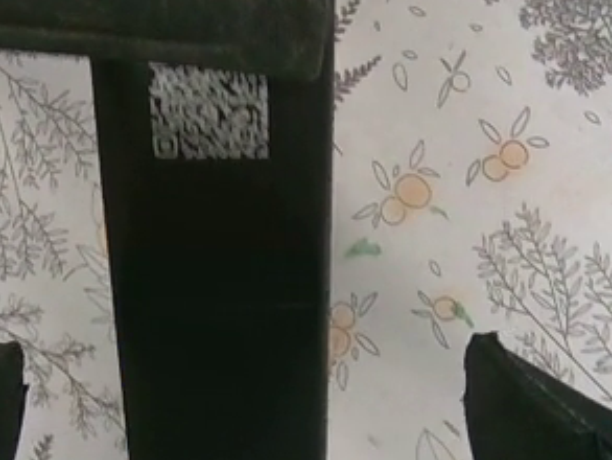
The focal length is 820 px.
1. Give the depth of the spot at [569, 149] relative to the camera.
0.288 metres
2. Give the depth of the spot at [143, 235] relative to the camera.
0.139 metres
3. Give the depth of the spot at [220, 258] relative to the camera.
0.140 metres
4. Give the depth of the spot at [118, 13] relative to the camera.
0.116 metres
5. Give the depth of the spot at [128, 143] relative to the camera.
0.133 metres
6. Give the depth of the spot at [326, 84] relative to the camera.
0.132 metres
